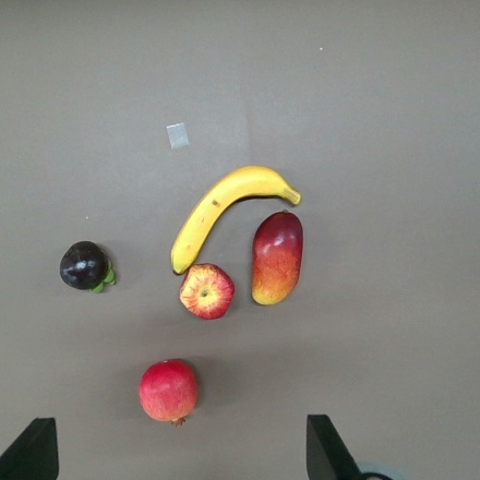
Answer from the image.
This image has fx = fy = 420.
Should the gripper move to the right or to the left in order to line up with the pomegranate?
Left
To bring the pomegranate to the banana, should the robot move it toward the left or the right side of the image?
Right
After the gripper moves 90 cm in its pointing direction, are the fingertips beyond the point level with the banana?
Yes
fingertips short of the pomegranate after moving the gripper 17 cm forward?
Yes
